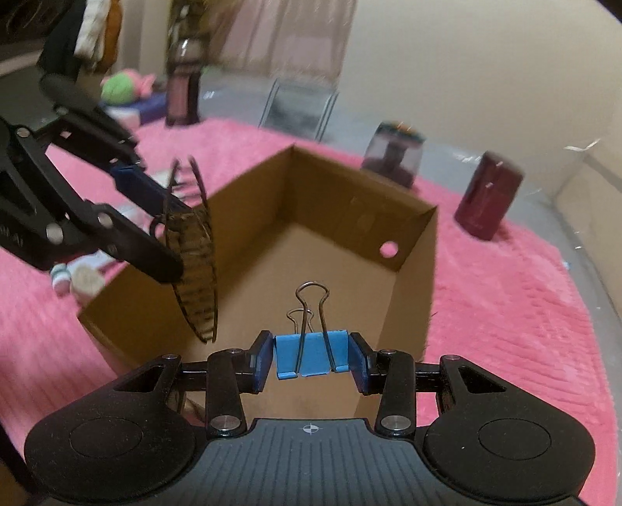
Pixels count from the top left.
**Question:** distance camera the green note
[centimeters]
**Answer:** not visible

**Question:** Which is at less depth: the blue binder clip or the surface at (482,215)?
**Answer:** blue binder clip

